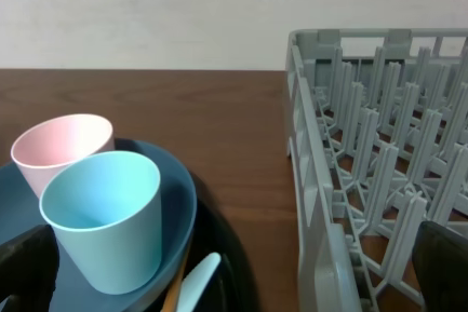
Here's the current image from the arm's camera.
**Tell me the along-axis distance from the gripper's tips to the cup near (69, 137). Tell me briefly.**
Something like 7.6 inches.

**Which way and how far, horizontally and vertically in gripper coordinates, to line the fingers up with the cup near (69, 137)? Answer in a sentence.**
It's 5.6 inches to the left and 2.4 inches down in the gripper's frame.

